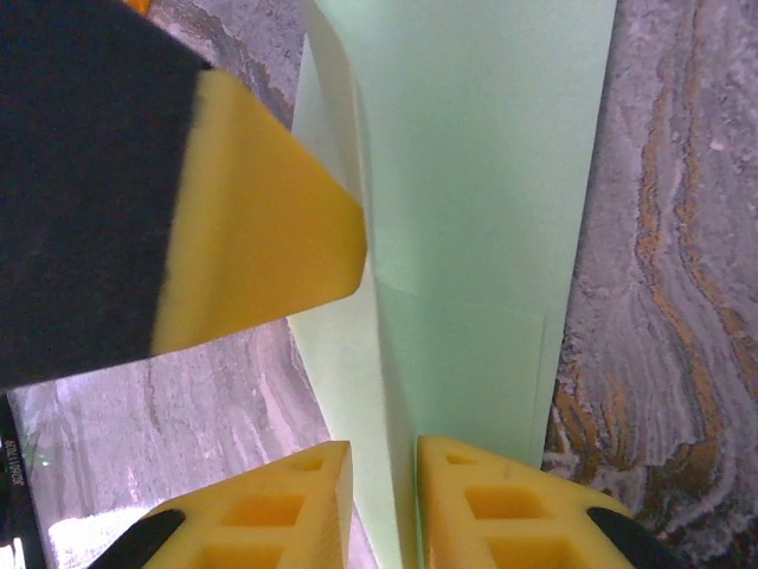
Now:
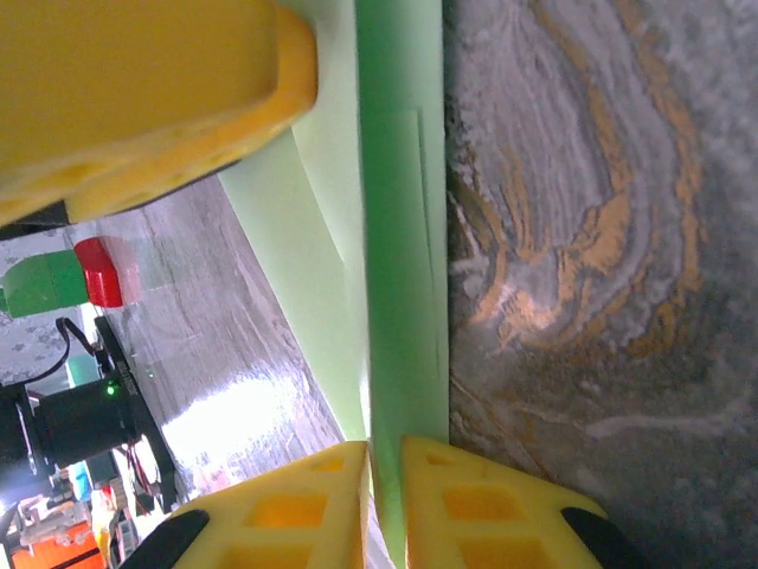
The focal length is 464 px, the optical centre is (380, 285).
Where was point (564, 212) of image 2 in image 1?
[659, 440]
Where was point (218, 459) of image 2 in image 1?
out of view
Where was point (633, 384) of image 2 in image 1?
out of view
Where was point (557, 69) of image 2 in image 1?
[666, 337]
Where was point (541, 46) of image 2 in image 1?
[655, 317]
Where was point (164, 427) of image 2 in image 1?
[53, 527]
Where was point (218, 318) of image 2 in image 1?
[208, 430]
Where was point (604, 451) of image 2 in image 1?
out of view
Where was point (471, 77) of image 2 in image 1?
[587, 316]
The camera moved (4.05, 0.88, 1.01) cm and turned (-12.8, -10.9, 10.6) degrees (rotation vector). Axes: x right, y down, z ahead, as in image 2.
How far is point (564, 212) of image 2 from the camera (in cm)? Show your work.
Same point in image 1: (659, 440)
Lens distortion: small
With the camera's turn undone = (659, 440) rotated by (12.8, 10.9, -10.6) degrees = (799, 279)
Shift in x = 799 - 564 = 235 px
Pixels from centre = 799 - 380 = 419 px
Depth = (focal length * move right - pixels from centre * move ahead) / shift = (464 * 4.05 - 419 * 1.01) / 235 = (1879.2 - 423.19) / 235 = 1456.01 / 235 = 6.2 cm
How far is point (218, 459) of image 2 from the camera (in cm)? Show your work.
Same point in image 1: out of view, so can't triangulate
Estimated depth: about 22.9 cm
